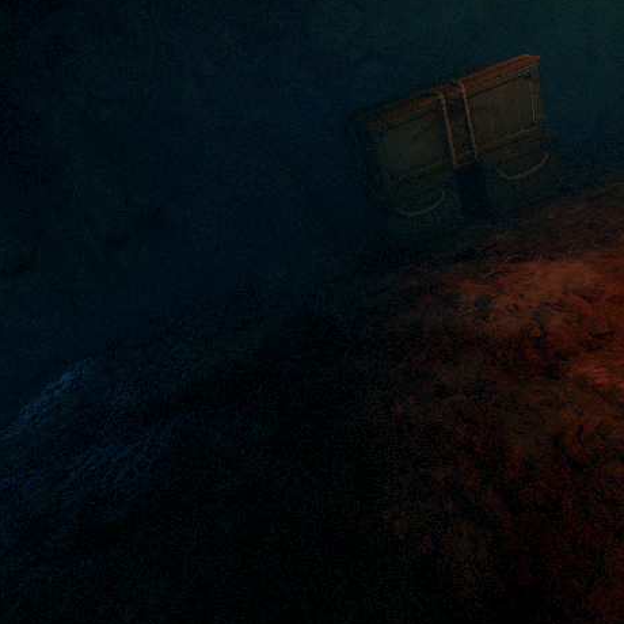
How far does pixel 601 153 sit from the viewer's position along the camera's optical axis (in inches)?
260

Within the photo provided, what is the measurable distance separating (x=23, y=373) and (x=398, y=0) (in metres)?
9.04

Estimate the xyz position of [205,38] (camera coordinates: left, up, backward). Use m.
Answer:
(1.95, 4.93, -7.75)

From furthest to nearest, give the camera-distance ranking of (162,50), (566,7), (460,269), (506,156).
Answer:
1. (566,7)
2. (162,50)
3. (506,156)
4. (460,269)

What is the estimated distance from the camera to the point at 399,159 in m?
5.58

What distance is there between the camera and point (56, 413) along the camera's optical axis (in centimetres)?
532

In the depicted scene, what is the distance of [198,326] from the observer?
6176 millimetres

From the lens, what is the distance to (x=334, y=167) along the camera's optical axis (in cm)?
896

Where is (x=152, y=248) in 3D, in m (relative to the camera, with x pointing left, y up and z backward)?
(2.96, 1.16, -7.80)

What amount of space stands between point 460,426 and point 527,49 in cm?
799

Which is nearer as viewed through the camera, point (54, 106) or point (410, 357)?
point (410, 357)

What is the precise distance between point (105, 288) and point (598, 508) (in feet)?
22.4

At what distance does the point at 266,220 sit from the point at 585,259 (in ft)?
16.8

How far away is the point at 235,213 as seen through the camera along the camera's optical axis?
26.6 feet

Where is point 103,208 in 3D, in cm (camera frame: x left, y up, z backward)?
(339, 168, -680)

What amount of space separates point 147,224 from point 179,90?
2.63 m

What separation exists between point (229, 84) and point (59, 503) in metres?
7.70

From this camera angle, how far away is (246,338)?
527 centimetres

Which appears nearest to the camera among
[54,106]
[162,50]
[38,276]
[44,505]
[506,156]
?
[44,505]

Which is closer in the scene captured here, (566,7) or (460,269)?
(460,269)

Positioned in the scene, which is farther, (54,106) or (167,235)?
(167,235)

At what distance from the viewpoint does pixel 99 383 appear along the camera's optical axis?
5615mm

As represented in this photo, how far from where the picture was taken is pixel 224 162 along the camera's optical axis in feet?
27.0
